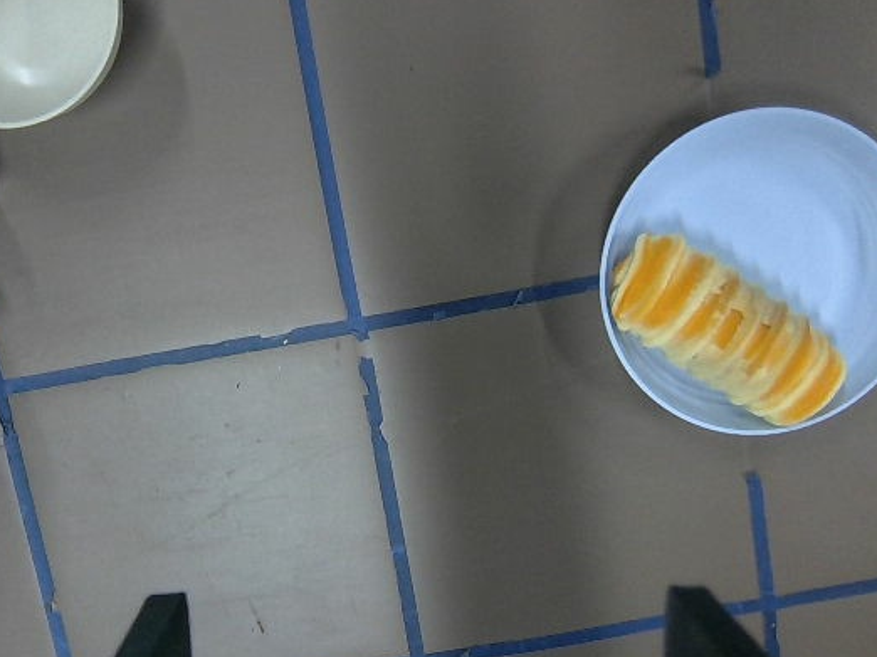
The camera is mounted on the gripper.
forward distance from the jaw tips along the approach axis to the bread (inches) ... 11.8
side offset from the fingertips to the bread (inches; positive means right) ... 6.7
